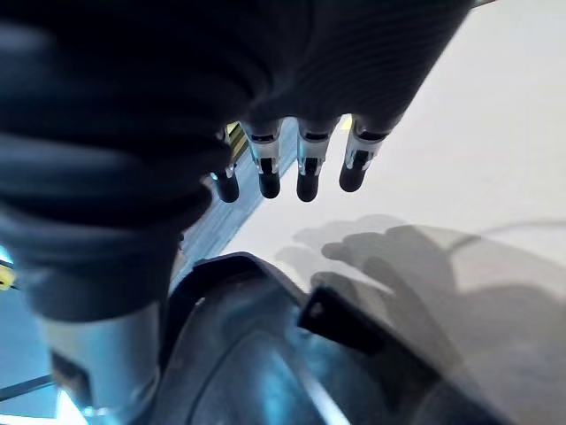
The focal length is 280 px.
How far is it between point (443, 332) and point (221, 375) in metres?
0.143

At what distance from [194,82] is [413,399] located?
0.519 ft

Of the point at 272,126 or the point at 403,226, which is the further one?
the point at 403,226

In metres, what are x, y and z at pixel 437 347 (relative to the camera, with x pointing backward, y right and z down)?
(-0.140, 0.084, 0.060)

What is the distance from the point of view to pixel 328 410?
0.137 metres

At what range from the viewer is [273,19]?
0.169ft

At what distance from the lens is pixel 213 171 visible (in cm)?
6.8

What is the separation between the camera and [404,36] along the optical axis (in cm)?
6.3

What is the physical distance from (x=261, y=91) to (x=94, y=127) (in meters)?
0.037

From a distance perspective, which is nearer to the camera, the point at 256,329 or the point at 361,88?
the point at 361,88

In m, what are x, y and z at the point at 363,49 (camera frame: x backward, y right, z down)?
(-0.066, 0.022, -0.042)

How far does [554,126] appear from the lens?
0.153 m

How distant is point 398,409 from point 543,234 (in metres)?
0.108

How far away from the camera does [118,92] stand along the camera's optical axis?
4.4 centimetres

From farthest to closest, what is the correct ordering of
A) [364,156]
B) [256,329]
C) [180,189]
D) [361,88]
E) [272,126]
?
[256,329], [364,156], [272,126], [361,88], [180,189]

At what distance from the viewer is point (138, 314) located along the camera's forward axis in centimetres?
6.3

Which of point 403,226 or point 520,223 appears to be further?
point 403,226

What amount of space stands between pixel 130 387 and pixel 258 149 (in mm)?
105

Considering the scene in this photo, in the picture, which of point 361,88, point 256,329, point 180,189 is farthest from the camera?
point 256,329

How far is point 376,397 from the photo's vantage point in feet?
0.463

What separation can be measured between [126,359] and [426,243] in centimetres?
16.3

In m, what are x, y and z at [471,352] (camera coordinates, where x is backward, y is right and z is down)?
(-0.130, 0.094, 0.058)

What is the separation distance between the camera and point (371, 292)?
6.96 inches
